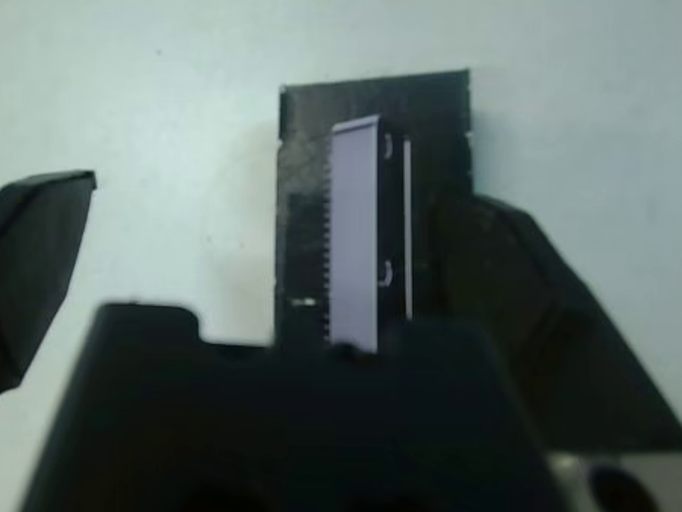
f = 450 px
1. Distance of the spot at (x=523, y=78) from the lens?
15.3cm
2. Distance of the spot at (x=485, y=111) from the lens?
15.4cm
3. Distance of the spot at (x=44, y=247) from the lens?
8.2cm
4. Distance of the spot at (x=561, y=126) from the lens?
15.1cm
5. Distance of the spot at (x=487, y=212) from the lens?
9.9cm
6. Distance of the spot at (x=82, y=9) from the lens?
17.5cm
